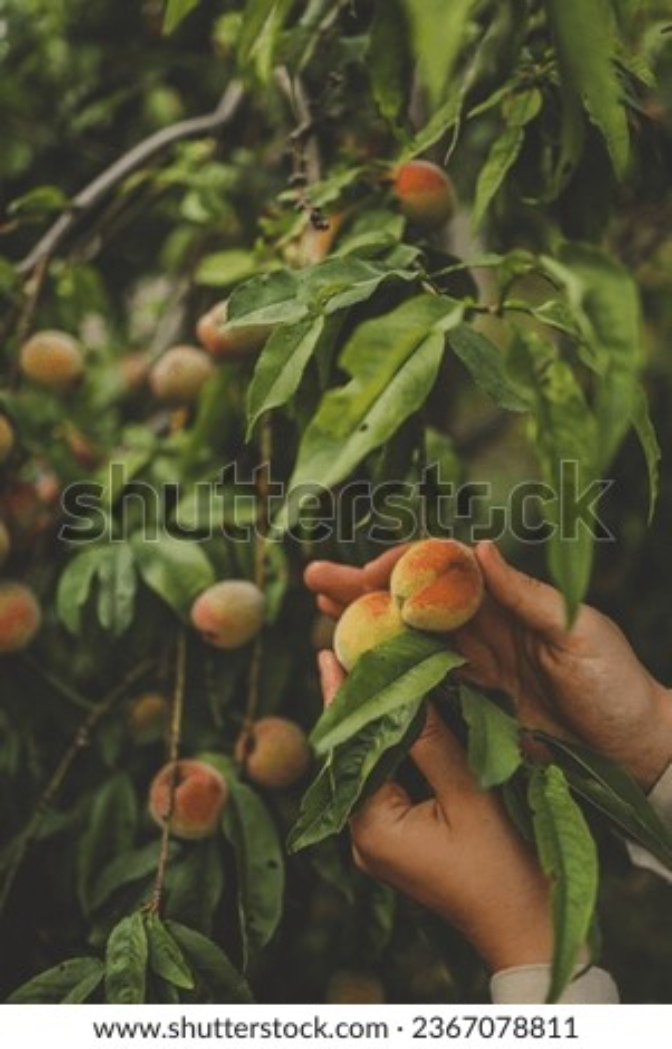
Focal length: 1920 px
Operator: The peach at pixel (436, 585) — how wide is it in reality in metres?
Robot: ~0.05 m
Operator: 0.034 m wide hole, the tree branch at pixel (128, 168) pass or not
Robot: yes
Operator: longest dimension the green leaf at pixel (565, 467)
(in metres)
Robot: ~0.13 m
Operator: how far away is the tree branch at pixel (128, 168) from the camera in this shot
(in metres)
Robot: ~1.65 m
